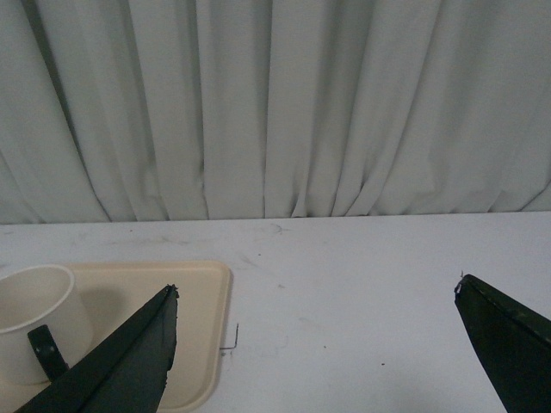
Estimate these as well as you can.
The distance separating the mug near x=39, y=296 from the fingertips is 16.2 inches.
